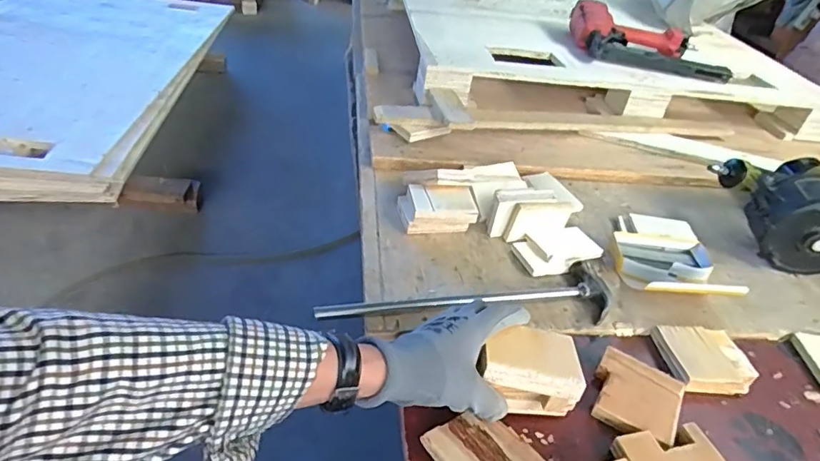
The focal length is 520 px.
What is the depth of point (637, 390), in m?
0.54
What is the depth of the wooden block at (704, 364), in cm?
60.3
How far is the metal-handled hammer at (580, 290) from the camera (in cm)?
62.2
